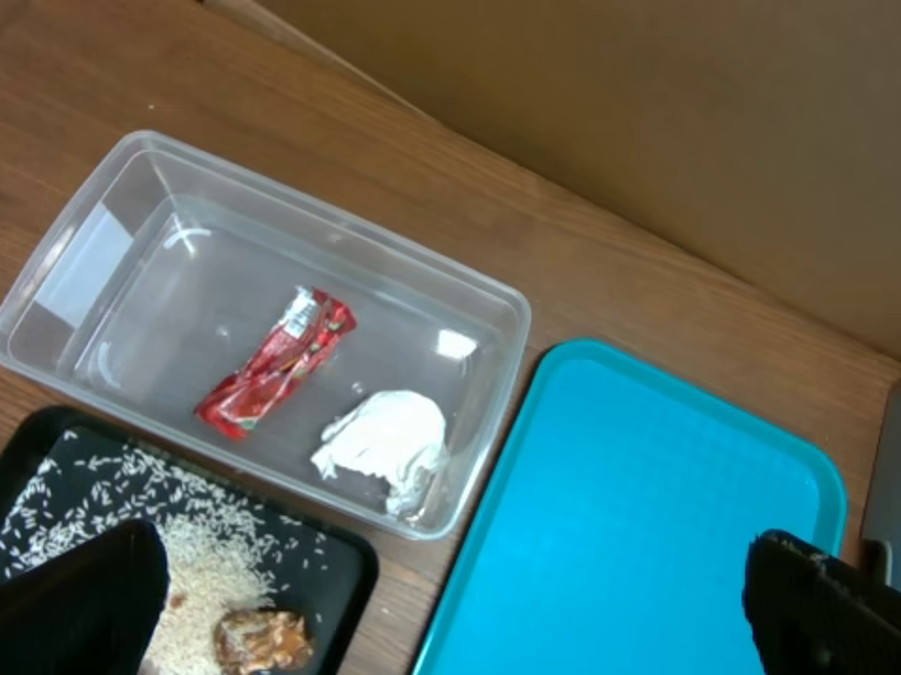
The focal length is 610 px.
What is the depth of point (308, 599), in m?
0.453
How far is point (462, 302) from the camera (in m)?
0.493
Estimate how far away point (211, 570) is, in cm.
44.5
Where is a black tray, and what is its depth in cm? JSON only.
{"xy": [325, 569], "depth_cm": 46.1}
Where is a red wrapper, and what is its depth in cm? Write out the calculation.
Position in the image: (316, 321)
Edge pixels: (221, 430), (334, 298)
Span in pixels = √((334 − 221)² + (430 − 298)²) = 174 px
Real span ≈ 13.2 cm
Depth = focal length × real span ÷ span in pixels = 610 × 13.2 ÷ 174 = 46.3 cm
